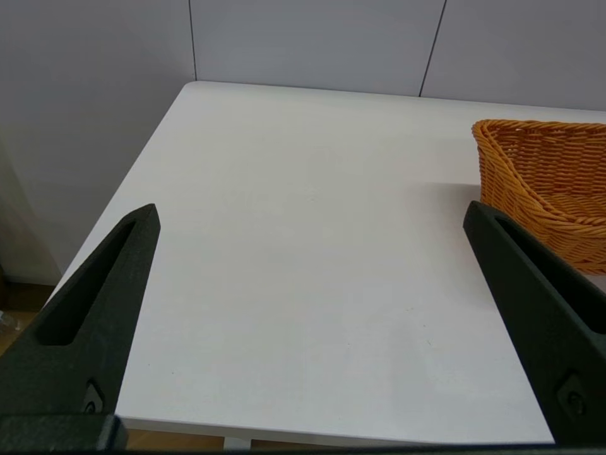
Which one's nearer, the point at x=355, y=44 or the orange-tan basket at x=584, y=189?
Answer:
The orange-tan basket at x=584, y=189 is nearer the lens.
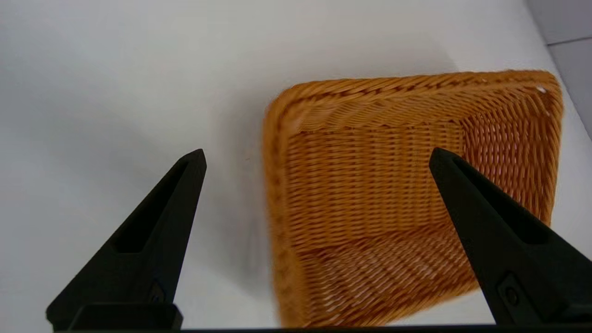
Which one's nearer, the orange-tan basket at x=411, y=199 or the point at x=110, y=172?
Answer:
The point at x=110, y=172 is nearer the lens.
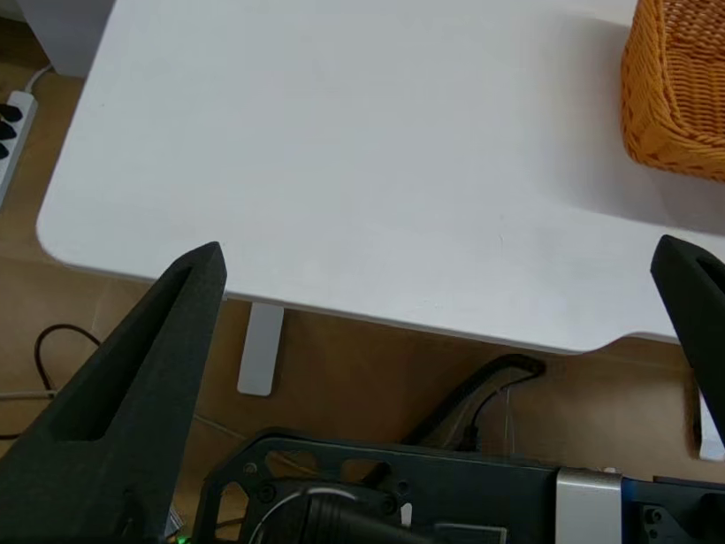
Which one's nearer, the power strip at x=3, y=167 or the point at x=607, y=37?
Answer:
The point at x=607, y=37 is nearer the lens.
